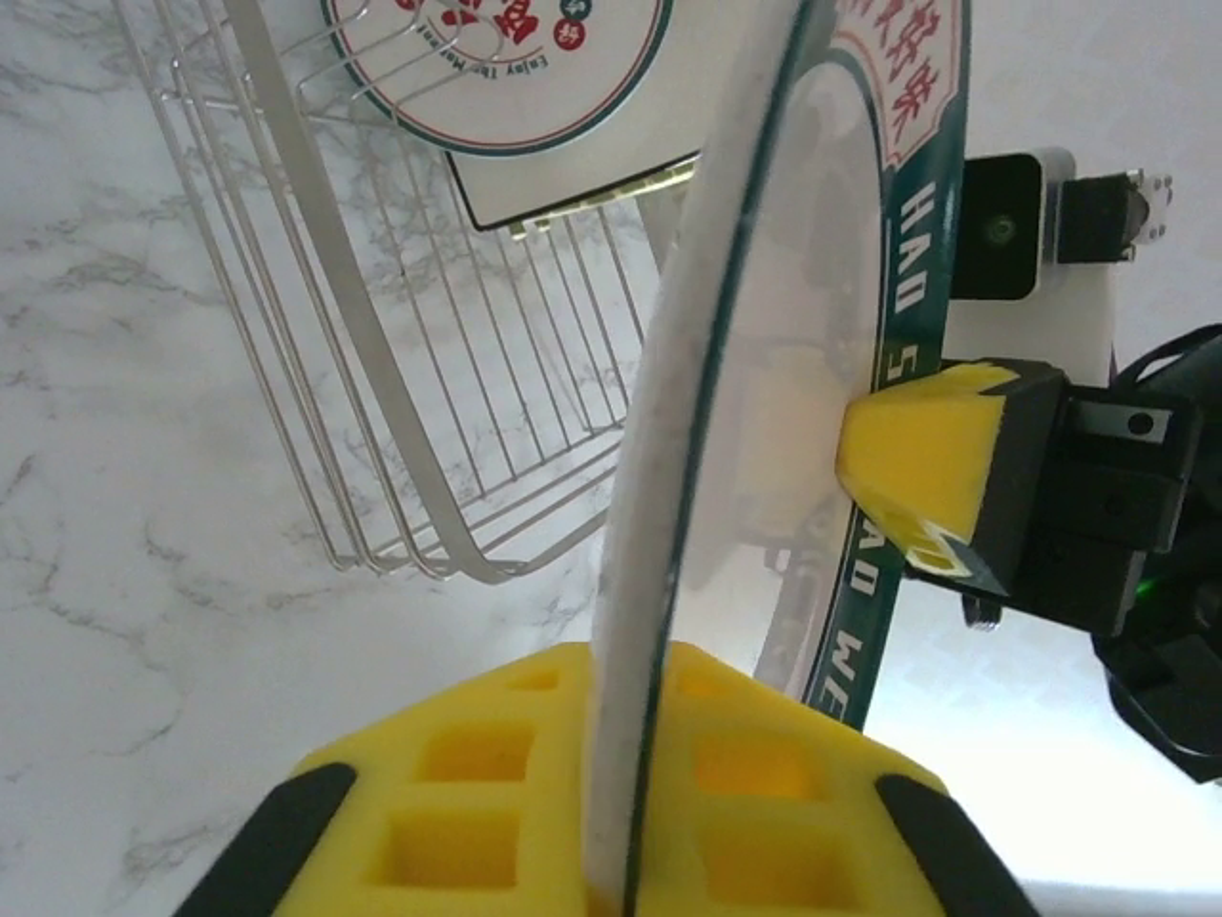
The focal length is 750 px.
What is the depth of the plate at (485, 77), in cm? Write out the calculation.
Real size ≈ 15.0 cm
Edges: (354, 78), (640, 78)
Size in the image = 640 - 354 = 286 px
Depth = focal length * real size / size in the image = 750 * 15.0 / 286 = 39.3 cm
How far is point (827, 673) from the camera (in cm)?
18.1
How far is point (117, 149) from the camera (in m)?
0.29
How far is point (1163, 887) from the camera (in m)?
0.69
